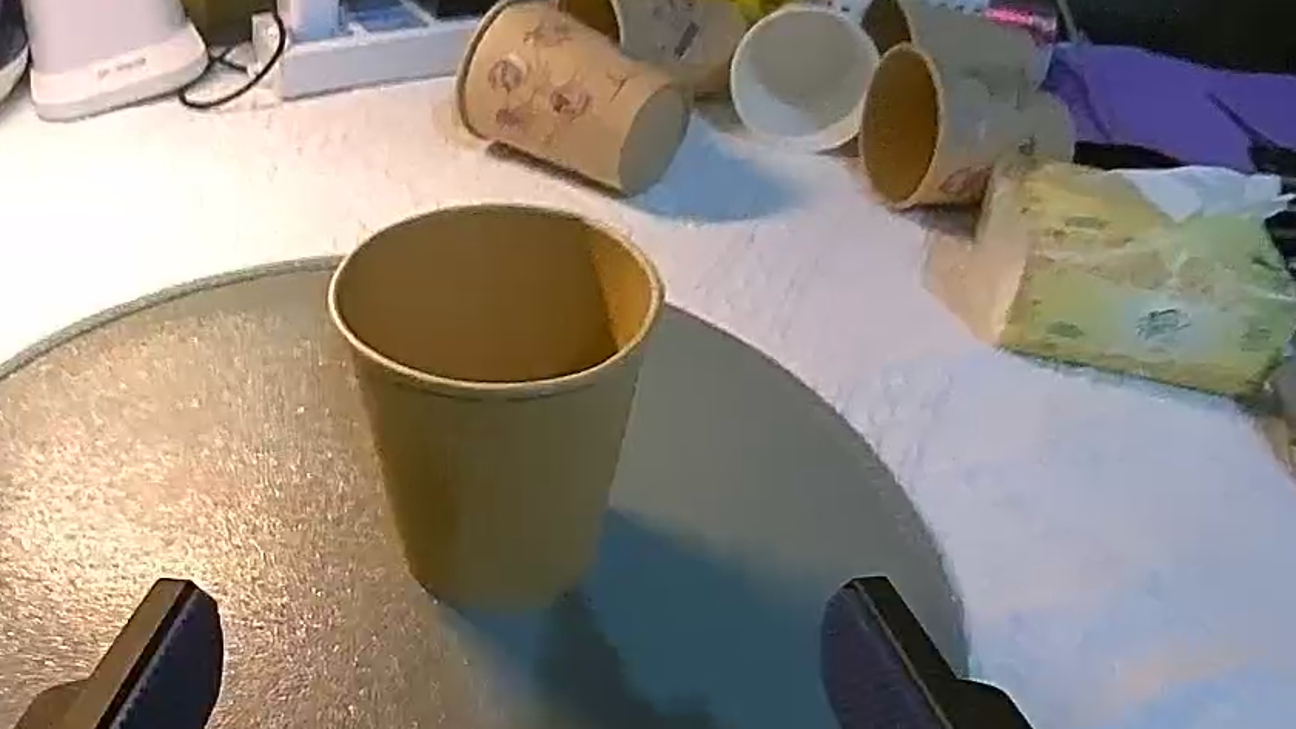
Q: Panning which way, right or left, would be a mistake if you want the power strip centred in the shot?
A: Right.
Q: If the plain brown paper cup is ranked as less distant from the camera than the power strip, is that ranking wrong or correct?
A: Correct.
Q: Splitting the image down the middle, would the left piece hold less or more of the power strip than the right piece?
A: More.
